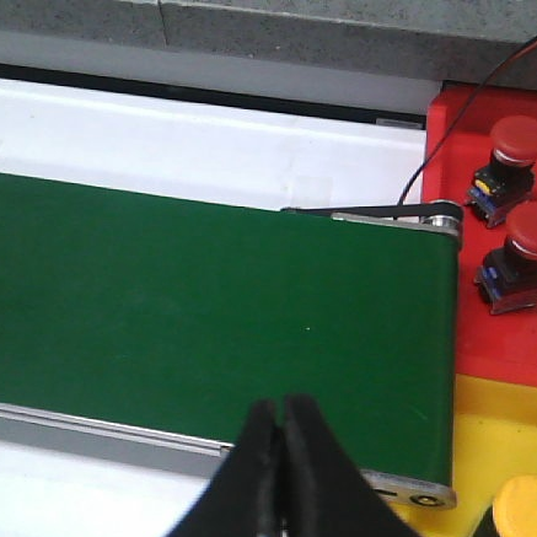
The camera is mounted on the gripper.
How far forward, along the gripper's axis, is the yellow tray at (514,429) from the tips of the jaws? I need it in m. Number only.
0.215
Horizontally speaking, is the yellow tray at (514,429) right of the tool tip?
Yep
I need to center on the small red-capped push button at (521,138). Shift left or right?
right
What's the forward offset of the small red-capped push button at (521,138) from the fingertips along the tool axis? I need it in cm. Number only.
30.8
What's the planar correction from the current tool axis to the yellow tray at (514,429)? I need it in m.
0.138 to the right / 0.141 down
